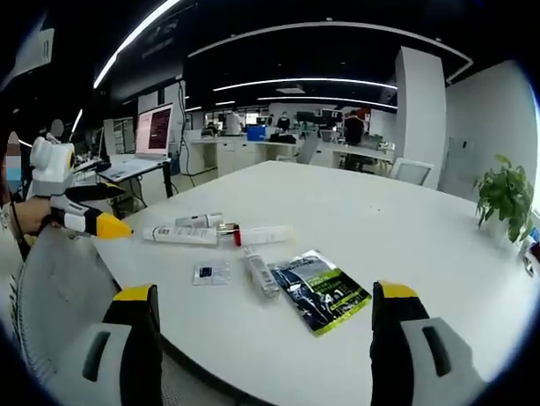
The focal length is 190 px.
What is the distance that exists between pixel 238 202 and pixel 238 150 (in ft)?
7.98

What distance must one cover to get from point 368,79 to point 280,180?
4.55 metres

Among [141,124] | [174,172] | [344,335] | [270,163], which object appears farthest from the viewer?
[174,172]

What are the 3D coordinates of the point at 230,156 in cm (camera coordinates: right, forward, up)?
(-64.3, 295.1, 77.0)

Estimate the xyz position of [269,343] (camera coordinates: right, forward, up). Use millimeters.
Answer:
(1, 185, -176)

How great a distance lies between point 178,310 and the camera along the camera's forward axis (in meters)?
0.22

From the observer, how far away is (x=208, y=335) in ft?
0.62

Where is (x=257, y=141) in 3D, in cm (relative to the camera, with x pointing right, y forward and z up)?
(-20.1, 284.6, 98.3)

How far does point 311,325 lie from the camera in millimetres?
208

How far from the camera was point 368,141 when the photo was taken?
3.37 m

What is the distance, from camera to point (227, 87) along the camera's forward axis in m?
4.67

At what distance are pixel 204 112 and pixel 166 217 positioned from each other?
227.45 inches

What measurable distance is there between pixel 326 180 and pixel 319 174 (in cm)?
11.5

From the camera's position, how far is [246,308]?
0.24 m

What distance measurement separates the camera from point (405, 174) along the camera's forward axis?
1.02m

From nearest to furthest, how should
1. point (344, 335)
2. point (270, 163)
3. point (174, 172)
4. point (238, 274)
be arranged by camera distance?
1. point (344, 335)
2. point (238, 274)
3. point (270, 163)
4. point (174, 172)

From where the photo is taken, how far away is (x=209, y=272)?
299 millimetres

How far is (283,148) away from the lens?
2980 millimetres

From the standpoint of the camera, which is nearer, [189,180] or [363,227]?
[363,227]

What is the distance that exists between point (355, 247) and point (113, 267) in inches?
20.80

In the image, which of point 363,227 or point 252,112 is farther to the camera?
point 252,112

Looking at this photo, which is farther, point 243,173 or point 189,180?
point 189,180

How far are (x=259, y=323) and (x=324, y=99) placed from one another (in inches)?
237.44
